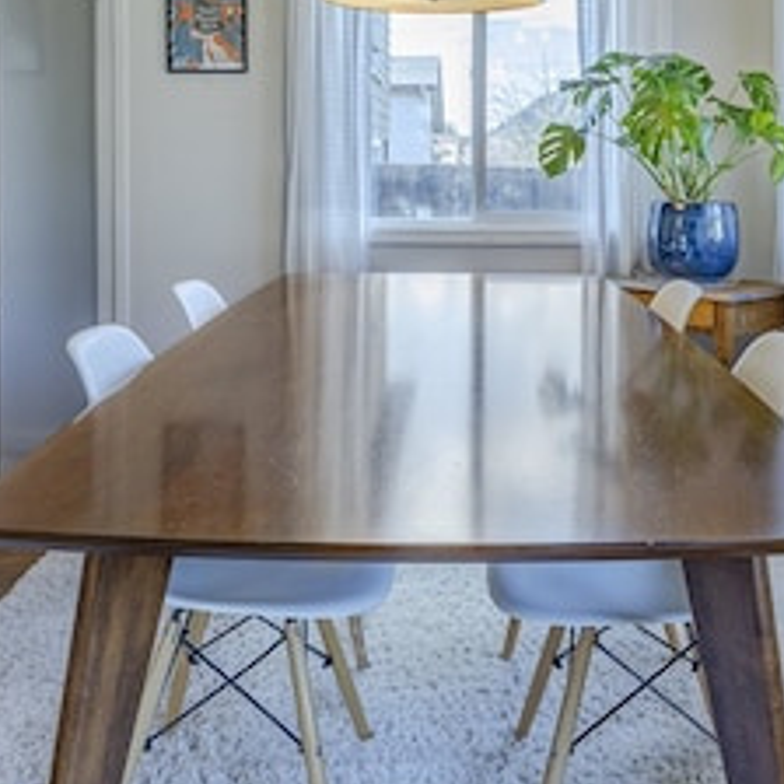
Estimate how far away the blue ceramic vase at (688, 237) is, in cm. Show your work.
Edges: (648, 242), (740, 242)
Real size: about 31.1 cm
Size in the image = 740 - 648 = 92 px
Focal length: about 1170 px
Depth = focal length * real size / size in the image = 1170 * 31.1 / 92 = 395.5 cm
